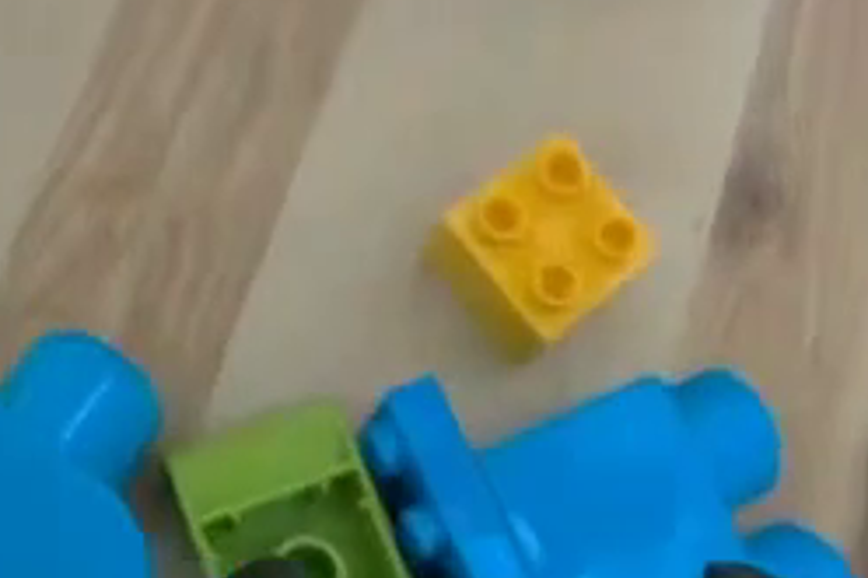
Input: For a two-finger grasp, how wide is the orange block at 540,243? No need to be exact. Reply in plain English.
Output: The true width of the orange block at 540,243 is 3 cm.
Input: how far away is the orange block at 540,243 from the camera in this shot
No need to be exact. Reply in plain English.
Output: From the lens, the orange block at 540,243 is about 22 cm away.
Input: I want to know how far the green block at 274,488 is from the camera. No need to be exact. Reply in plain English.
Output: The estimated depth of the green block at 274,488 from the camera is 20 cm.
